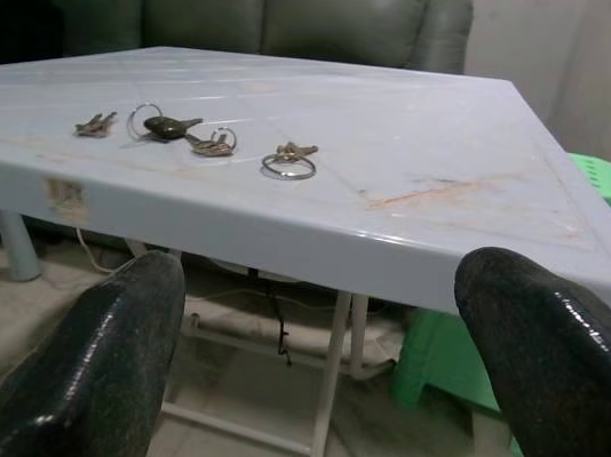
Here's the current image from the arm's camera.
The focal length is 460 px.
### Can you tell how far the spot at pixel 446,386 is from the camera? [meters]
Approximately 0.981 meters.

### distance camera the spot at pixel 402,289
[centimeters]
Approximately 26.6 centimeters.

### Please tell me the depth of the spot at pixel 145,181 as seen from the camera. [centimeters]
Approximately 31.1 centimeters.

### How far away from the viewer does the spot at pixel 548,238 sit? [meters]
Approximately 0.280 meters.

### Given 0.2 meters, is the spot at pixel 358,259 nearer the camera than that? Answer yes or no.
No.

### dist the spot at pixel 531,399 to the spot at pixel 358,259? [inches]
Approximately 7.6 inches.

